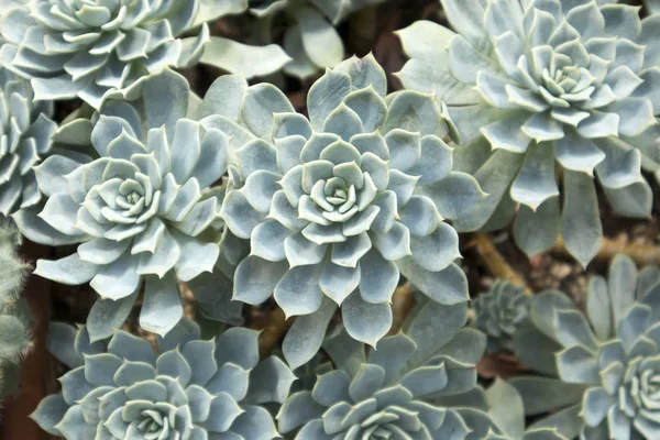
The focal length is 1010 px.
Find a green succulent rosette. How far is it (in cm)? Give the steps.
Pixel: (341, 201)
Opposite edges: (268, 85), (387, 329)
Span in the image = √((387 − 268)² + (329 − 85)²) = 271 px
Actual span ≈ 11.5 cm
Depth = focal length × actual span / span in the image = 1010 × 11.5 / 271 = 42.9 cm
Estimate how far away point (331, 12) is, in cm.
51.7
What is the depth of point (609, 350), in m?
0.480
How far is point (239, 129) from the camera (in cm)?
44.5
